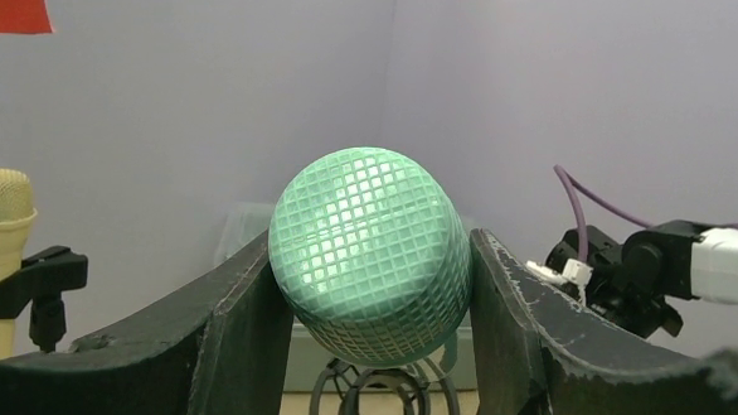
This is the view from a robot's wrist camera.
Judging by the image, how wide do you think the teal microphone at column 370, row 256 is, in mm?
43 mm
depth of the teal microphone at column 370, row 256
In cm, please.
10.4 cm
